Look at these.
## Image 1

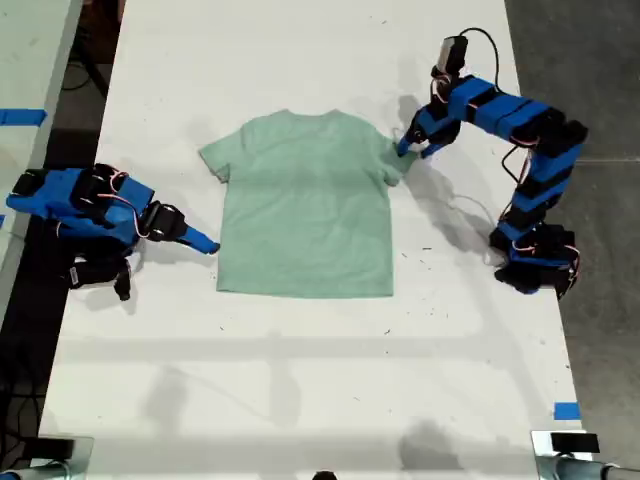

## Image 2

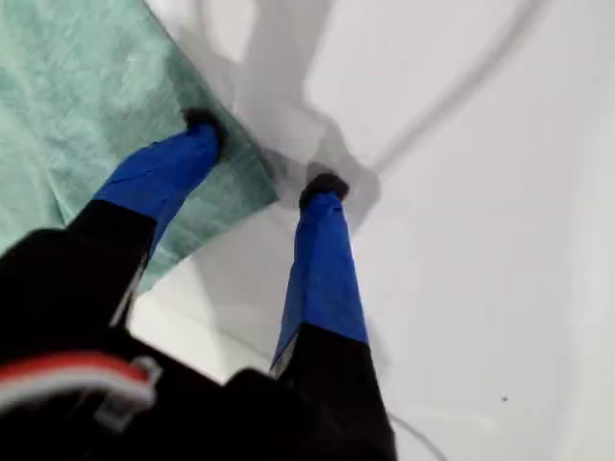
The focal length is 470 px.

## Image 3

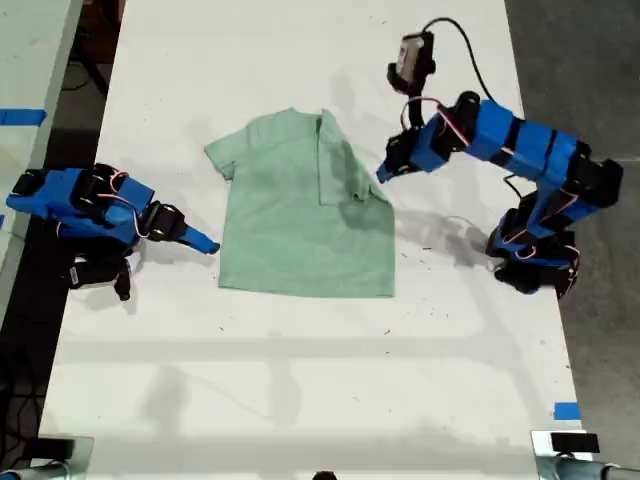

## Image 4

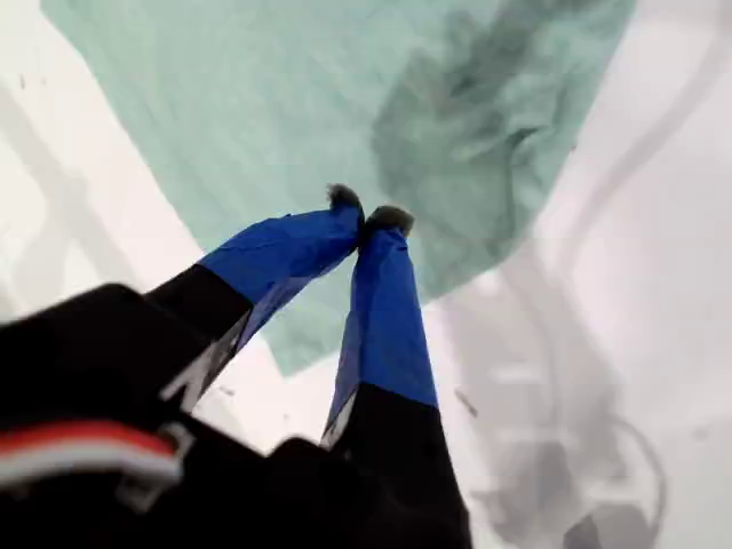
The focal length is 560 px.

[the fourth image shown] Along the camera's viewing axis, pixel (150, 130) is 38 cm out.
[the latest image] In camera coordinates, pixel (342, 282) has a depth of 35 cm.
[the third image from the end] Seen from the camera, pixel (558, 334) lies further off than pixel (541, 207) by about 3 cm.
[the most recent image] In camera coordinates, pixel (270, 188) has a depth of 34 cm.
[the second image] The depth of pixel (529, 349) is 20 cm.
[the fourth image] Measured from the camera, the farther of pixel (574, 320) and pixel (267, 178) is pixel (267, 178).
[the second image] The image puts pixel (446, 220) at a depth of 18 cm.
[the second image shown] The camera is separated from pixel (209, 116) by 18 cm.
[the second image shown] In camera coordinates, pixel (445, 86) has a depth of 15 cm.
